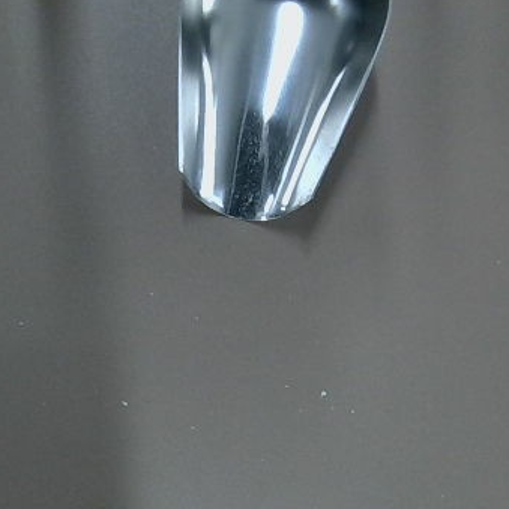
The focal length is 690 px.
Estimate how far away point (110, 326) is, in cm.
36.5
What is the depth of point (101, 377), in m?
0.365
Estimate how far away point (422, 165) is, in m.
0.364
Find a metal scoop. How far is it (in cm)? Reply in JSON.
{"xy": [277, 51], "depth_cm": 33.8}
